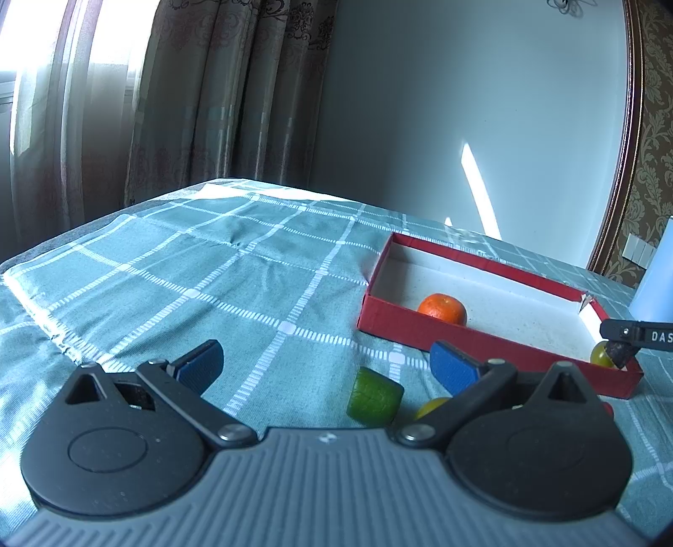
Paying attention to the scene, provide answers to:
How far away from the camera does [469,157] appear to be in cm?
103.6

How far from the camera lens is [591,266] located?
2.662 ft

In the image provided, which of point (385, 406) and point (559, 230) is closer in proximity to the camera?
point (385, 406)

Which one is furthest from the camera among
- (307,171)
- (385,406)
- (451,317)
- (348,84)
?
(307,171)

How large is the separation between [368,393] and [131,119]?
2.601 feet

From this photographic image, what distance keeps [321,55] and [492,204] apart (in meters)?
0.94

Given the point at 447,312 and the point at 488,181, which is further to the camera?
the point at 488,181

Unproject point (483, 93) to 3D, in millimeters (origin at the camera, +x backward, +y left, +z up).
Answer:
(-930, -578, 643)

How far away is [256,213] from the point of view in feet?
1.57

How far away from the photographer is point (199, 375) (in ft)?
0.35

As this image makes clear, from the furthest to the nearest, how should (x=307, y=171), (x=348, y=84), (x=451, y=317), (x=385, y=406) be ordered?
(x=307, y=171) > (x=348, y=84) > (x=451, y=317) > (x=385, y=406)

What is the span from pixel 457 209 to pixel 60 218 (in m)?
1.27

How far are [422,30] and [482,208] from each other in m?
0.76

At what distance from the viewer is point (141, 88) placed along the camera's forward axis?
1.875ft

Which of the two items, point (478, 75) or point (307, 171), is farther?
point (307, 171)

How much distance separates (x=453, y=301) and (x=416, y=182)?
1014mm

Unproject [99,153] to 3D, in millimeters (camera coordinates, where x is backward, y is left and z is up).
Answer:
(-599, 575, 286)

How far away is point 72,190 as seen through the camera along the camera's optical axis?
0.53 meters

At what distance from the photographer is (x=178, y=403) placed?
0.07 metres

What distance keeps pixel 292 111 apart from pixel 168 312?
110.3cm

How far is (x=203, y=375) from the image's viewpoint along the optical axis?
0.359 ft

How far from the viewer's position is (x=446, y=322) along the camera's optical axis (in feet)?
0.73

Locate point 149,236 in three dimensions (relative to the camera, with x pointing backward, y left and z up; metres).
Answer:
(-0.338, 0.216, 0.037)
